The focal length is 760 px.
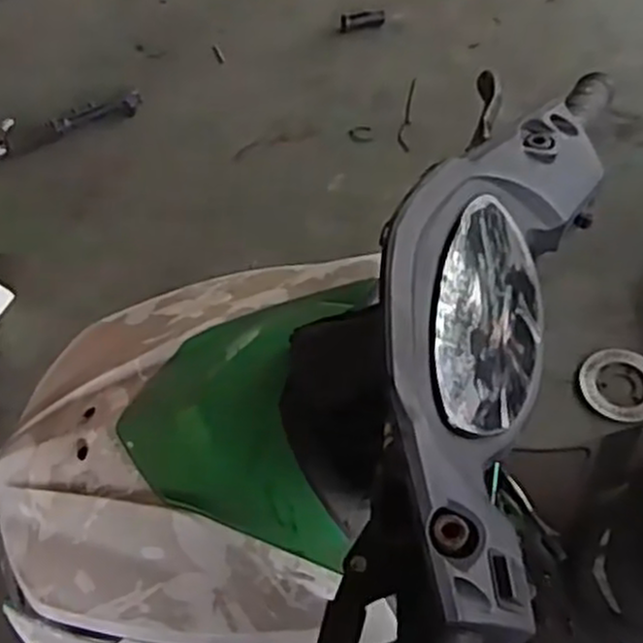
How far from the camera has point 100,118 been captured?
2090 mm

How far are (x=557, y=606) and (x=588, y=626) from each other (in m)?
0.046

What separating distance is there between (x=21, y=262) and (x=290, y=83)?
90.4cm

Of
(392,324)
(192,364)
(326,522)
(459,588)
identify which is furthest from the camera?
(192,364)

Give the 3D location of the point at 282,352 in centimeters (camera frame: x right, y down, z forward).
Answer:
(-3.6, 2.8, 64.8)

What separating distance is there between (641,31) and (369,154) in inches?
33.06

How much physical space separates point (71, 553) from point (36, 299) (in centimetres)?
124.7

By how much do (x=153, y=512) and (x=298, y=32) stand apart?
1.952 metres

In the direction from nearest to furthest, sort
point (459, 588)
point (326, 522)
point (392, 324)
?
point (459, 588)
point (392, 324)
point (326, 522)

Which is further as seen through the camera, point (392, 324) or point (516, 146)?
point (516, 146)

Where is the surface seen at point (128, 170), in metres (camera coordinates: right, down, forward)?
(-0.522, -0.398, 2.026)

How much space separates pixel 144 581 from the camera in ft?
2.096

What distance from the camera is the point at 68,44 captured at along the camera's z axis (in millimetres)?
2222

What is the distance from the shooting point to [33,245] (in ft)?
6.162

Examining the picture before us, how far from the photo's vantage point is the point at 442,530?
1.360ft

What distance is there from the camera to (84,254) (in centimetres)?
187.9

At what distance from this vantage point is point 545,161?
62.4 centimetres

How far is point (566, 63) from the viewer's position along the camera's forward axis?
225.3cm

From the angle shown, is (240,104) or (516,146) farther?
(240,104)

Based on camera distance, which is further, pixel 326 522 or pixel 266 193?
pixel 266 193

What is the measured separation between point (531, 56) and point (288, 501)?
6.457 feet

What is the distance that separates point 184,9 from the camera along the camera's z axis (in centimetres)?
230.7

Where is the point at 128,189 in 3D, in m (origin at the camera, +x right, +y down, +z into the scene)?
(-0.515, -0.342, 1.996)
